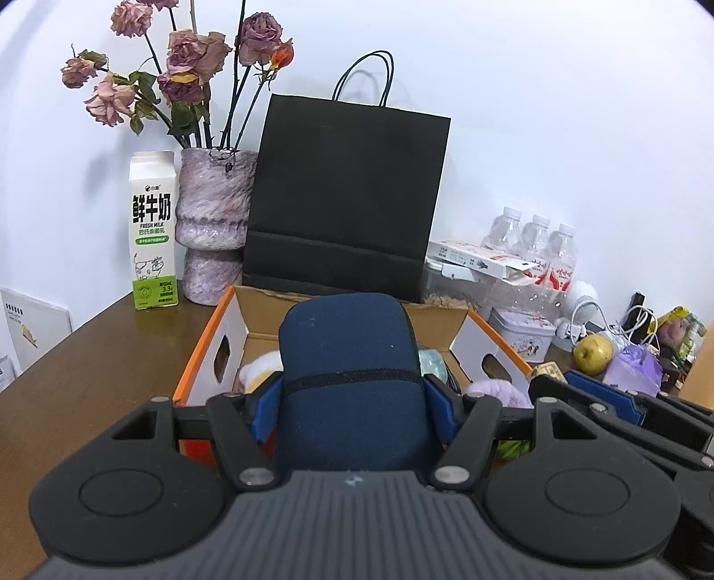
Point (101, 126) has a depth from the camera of 18.8 inches.
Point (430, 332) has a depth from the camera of 18.1 inches.
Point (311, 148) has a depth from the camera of 16.3 inches.
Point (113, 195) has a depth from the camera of 21.0 inches.
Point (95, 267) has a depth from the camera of 23.2 inches.
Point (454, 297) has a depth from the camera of 19.3 inches.
